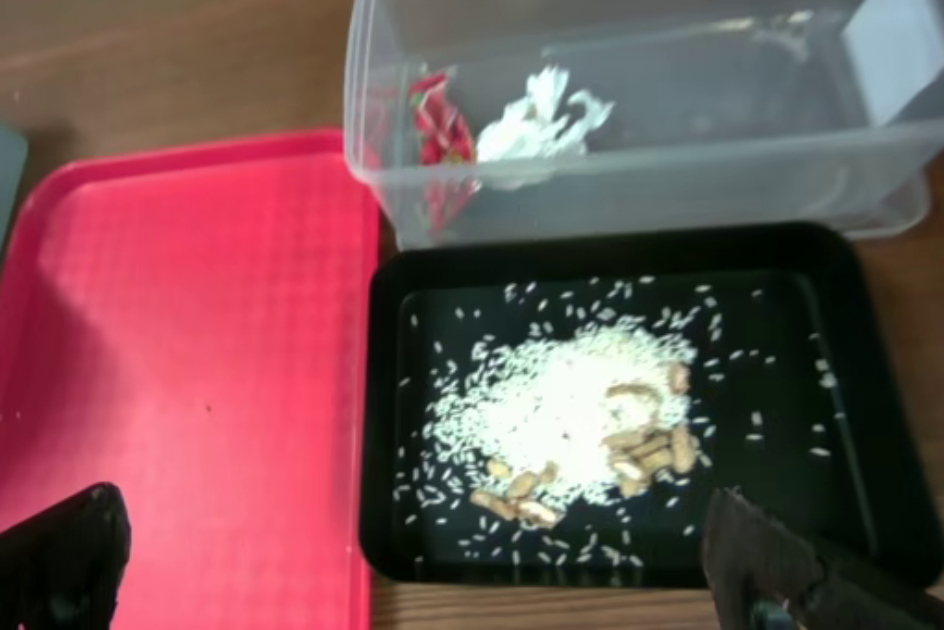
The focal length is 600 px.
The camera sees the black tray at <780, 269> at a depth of 35.8 centimetres.
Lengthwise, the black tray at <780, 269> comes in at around 27.1 centimetres.
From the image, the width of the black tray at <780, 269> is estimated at 19.1 centimetres.
